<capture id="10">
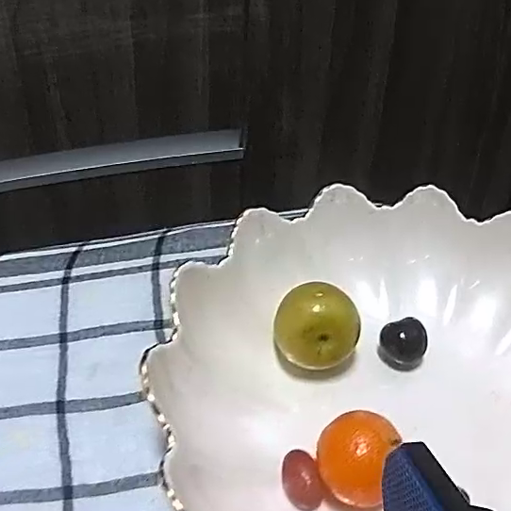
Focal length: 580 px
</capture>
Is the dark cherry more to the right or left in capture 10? right
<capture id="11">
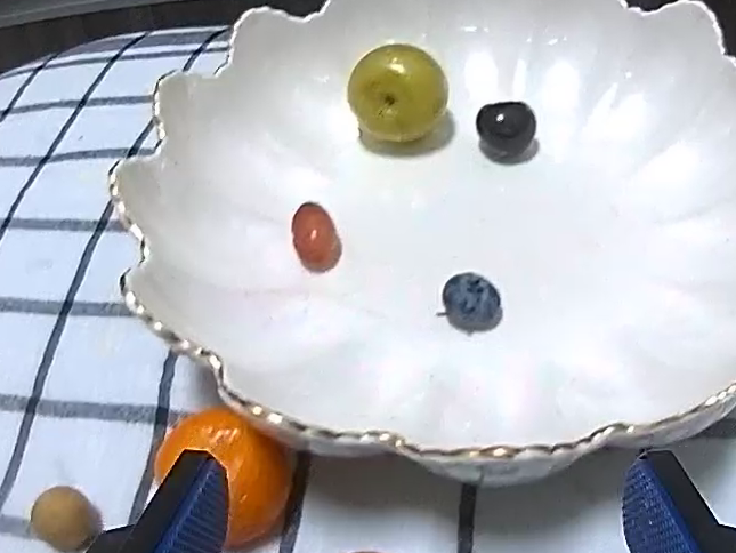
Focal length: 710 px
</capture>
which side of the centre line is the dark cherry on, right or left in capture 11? right
